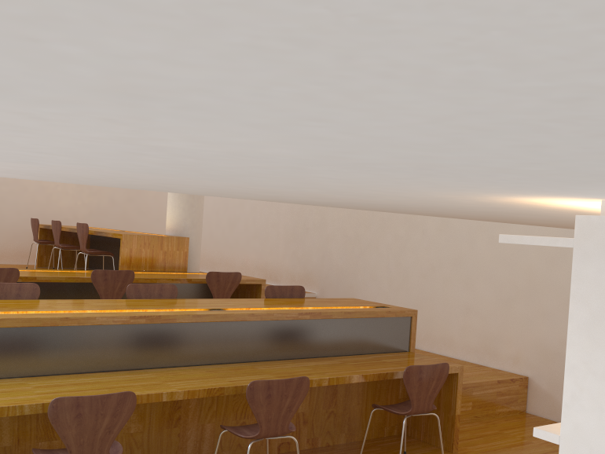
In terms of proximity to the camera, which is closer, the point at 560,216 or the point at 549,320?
the point at 560,216

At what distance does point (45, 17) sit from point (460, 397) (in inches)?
189

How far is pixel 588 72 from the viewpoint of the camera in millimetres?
322

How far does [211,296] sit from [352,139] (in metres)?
7.26

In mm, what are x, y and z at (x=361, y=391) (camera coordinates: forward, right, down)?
(4898, 413, 1161)

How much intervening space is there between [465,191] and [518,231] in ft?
17.5

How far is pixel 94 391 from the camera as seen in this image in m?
3.41

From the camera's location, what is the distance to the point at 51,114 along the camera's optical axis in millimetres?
574

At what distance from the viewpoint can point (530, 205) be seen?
1.46 meters

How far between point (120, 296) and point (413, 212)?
428cm

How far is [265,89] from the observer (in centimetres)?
41

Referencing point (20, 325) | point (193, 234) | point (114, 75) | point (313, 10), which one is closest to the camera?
point (313, 10)

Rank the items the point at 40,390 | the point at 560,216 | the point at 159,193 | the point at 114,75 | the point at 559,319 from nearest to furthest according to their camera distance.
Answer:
the point at 114,75 < the point at 560,216 < the point at 40,390 < the point at 559,319 < the point at 159,193

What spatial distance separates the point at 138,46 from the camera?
0.33 m

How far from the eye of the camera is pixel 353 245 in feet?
26.5

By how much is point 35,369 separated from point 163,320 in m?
0.74

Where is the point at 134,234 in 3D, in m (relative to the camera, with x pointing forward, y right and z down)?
(7.34, -1.77, 0.08)

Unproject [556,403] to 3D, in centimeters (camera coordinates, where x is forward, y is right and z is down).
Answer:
(582, 213, 148)

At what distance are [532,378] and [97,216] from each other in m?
7.12

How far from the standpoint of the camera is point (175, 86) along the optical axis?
0.42m

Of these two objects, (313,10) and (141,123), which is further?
(141,123)

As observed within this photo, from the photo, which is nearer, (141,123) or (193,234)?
(141,123)

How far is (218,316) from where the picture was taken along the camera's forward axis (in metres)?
4.25
